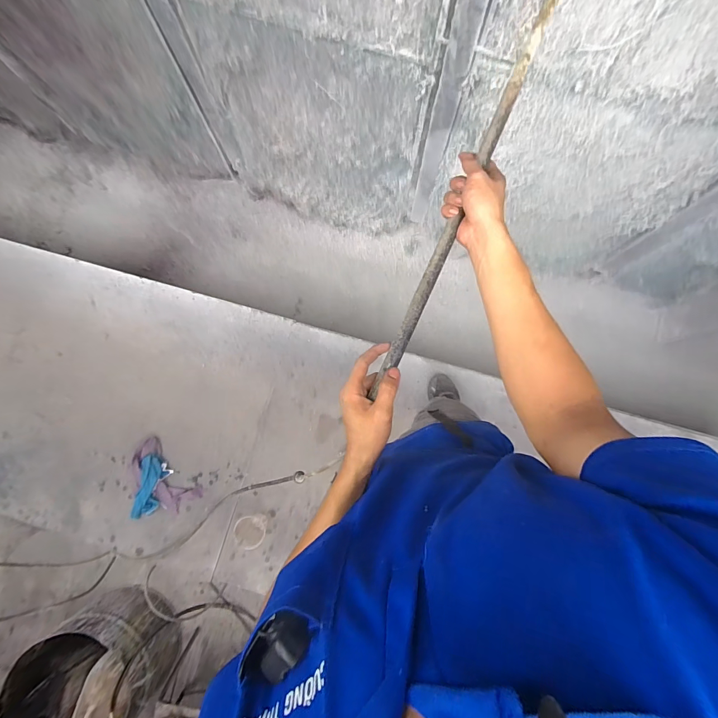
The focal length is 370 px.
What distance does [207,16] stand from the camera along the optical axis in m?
1.327

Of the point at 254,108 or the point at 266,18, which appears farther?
the point at 254,108

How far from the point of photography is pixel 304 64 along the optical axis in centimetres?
141.3

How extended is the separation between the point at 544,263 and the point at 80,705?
3.109 meters

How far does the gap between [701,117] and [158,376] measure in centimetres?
218.2

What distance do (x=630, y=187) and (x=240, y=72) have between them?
1.680 meters

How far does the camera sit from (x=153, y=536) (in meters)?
1.523

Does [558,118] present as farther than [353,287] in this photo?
No

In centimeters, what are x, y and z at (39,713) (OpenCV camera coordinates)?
(-139.9, 155.3, 161.1)

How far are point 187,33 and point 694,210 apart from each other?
84.84 inches

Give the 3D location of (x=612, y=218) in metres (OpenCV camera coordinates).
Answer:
(1.180, -0.653, 1.708)

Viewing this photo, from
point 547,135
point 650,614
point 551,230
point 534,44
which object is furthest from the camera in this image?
point 551,230

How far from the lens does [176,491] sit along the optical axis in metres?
1.538

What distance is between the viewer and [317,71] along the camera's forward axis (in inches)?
55.71

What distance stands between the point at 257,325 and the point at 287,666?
4.875 feet

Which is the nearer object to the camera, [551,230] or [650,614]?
[650,614]

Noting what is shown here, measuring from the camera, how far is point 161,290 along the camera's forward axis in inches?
65.12

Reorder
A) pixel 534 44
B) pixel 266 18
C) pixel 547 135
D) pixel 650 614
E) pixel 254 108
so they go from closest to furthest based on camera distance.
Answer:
1. pixel 650 614
2. pixel 534 44
3. pixel 266 18
4. pixel 547 135
5. pixel 254 108

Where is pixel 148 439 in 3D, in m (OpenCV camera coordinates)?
(-0.894, 0.340, 1.558)

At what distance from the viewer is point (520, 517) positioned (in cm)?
26.2

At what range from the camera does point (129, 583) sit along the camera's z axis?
2098 millimetres

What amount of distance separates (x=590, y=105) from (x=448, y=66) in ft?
1.617

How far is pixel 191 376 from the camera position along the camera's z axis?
1.615m
